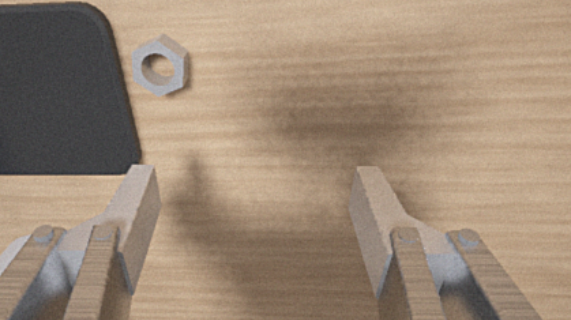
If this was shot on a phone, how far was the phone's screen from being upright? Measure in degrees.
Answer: 56
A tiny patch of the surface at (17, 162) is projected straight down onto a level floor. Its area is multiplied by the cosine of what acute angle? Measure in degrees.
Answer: 0
